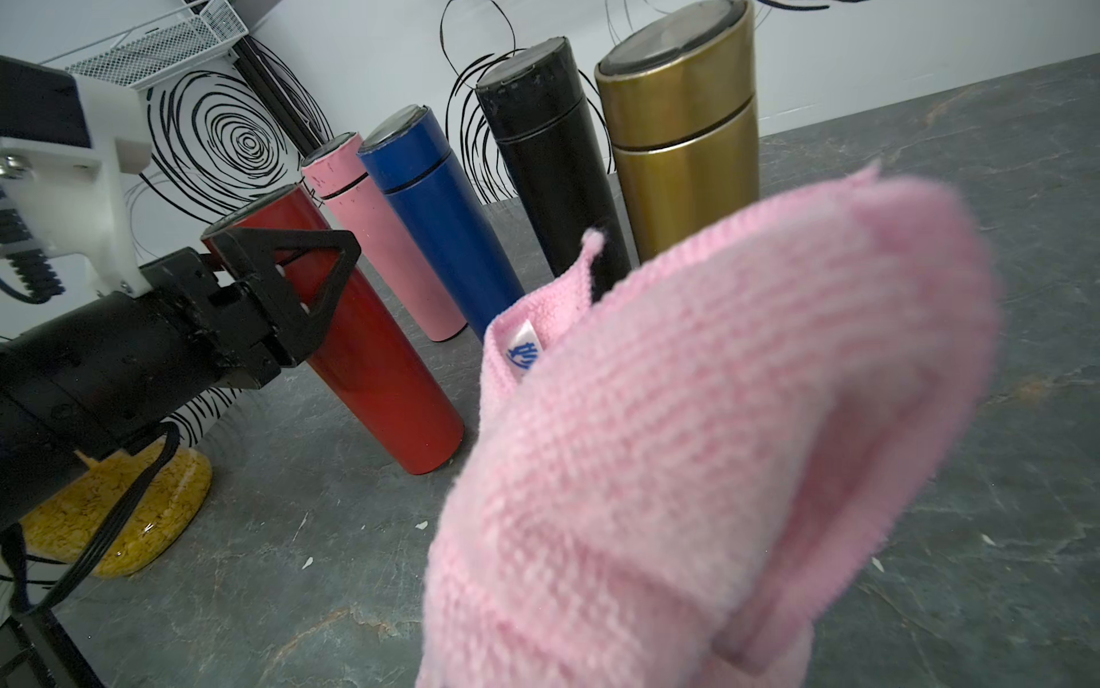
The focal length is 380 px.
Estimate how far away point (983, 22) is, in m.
0.393
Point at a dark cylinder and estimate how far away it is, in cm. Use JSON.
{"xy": [533, 98], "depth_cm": 22.1}
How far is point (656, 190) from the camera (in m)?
0.177
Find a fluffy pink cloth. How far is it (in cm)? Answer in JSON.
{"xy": [662, 436], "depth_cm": 4.6}
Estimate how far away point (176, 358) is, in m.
0.179
